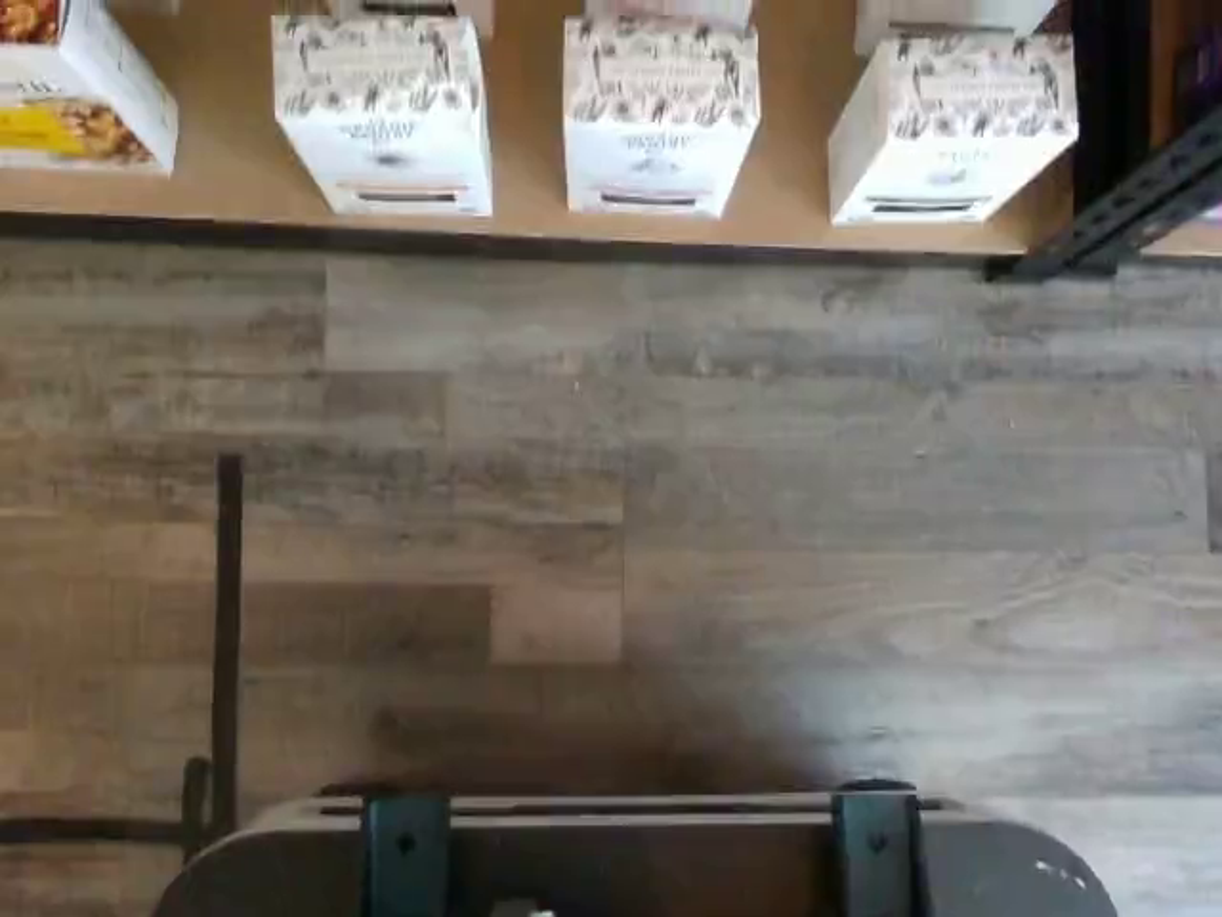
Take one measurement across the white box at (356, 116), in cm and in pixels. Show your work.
True size ≈ 12.6 cm
Edges: (277, 116), (485, 116)
Size in the image = 485 − 277 = 208 px
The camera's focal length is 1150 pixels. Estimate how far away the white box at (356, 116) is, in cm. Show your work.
Depth = focal length × true size / size in the image = 1150 × 12.6 / 208 = 69.7 cm
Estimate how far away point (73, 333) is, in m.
0.94
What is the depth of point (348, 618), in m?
0.92
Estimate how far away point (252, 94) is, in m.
0.89
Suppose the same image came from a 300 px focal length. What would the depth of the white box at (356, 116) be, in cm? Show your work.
Depth = focal length × true size / size in the image = 300 × 12.6 / 208 = 18.2 cm
